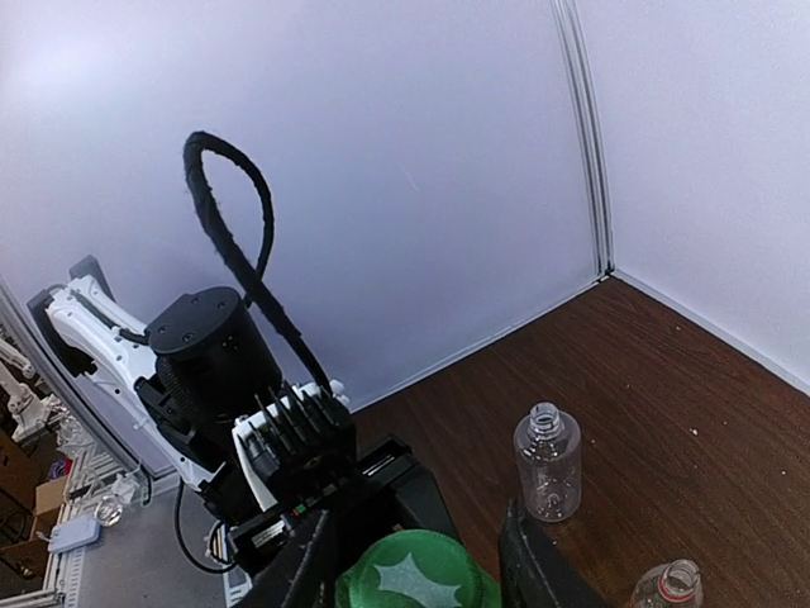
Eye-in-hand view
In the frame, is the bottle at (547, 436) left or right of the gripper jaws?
Right

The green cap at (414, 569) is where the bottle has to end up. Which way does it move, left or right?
Left

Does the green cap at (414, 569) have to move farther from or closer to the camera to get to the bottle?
Farther

